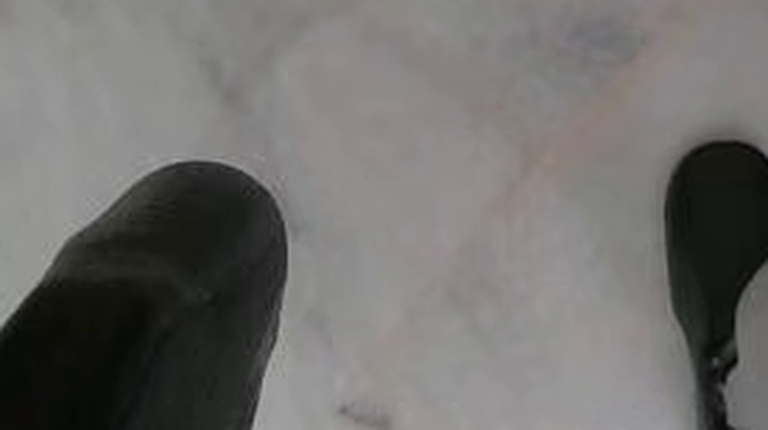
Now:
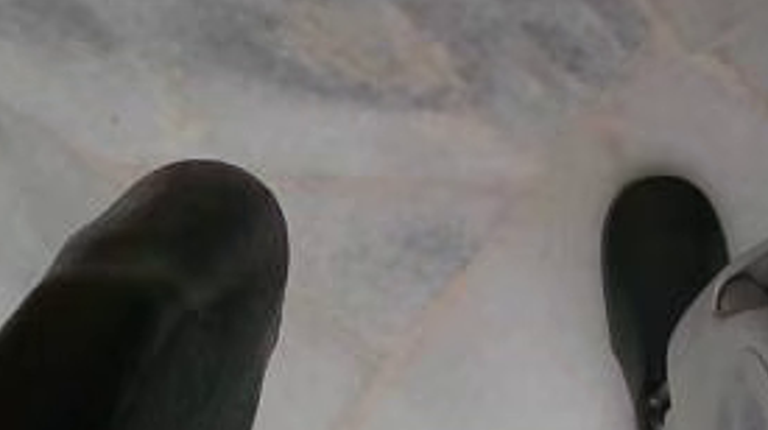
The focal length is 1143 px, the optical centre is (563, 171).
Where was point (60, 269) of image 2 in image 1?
on the gripper
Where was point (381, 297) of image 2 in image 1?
[546, 85]
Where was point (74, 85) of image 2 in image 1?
out of view
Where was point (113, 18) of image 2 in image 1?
out of view
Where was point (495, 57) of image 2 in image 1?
out of view
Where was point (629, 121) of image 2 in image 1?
out of view
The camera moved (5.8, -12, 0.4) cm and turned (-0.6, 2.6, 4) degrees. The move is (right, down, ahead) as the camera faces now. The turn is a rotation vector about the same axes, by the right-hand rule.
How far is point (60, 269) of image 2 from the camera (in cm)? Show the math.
Same point in image 1: it moves with the camera, so can't triangulate
Estimated depth ≈ 8.0 cm
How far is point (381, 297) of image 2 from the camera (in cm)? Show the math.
Same point in image 1: (546, 85)
Lens distortion: small
Without the rotation = (546, 85) rotated by (0.6, -2.6, -4) degrees = (488, 76)
Disparity in y = 76 - 297 = -221 px
Pixels from centre = 76 - 171 = -95 px
Depth = (focal length * move down - pixels from centre * move ahead) / disparity = (1143 * (-12) - (-95) * 0.4) / (-221) = (-13716 - (-38)) / (-221) = -13678 / (-221) = 61.9 cm
